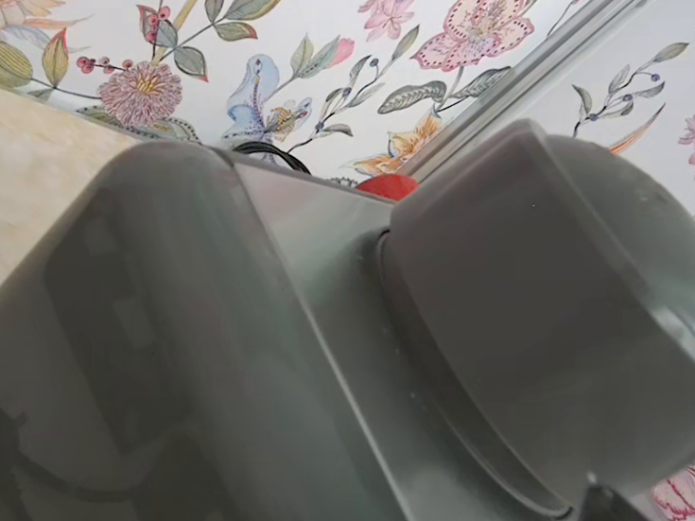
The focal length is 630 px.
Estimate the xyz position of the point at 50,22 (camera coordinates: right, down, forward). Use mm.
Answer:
(-256, -191, 498)

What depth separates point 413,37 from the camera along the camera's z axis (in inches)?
29.31

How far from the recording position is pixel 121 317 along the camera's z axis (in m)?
0.104

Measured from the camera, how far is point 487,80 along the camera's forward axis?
899 millimetres

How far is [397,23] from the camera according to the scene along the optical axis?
0.710 metres

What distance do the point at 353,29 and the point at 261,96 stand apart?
0.407 ft

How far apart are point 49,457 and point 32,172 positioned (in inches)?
16.74

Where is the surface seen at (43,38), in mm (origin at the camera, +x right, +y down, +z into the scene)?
(-267, -182, 508)

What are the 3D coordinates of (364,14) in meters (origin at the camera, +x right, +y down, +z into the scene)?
(0.016, -0.254, 0.677)

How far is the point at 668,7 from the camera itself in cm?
83.4

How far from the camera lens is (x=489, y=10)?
2.537ft

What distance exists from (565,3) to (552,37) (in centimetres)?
4.9

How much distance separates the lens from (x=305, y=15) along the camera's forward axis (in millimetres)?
636

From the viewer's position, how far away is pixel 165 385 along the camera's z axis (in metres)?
0.097

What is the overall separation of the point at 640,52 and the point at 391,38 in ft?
1.127

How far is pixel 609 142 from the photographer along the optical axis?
85.6 cm
